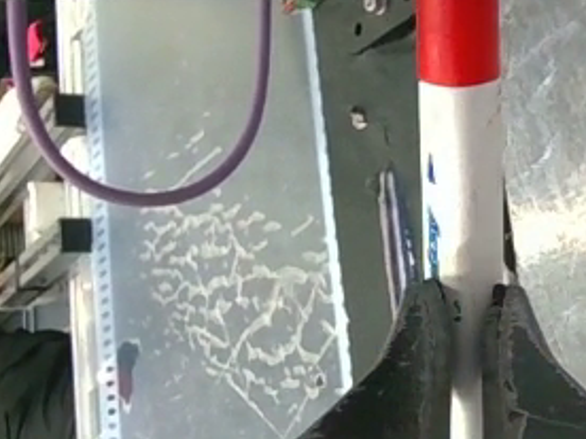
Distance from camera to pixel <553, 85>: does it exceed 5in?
yep
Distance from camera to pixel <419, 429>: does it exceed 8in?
nope
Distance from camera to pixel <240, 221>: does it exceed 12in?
yep
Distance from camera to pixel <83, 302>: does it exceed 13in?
yep
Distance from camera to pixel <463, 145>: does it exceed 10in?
nope
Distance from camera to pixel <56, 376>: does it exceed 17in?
yep
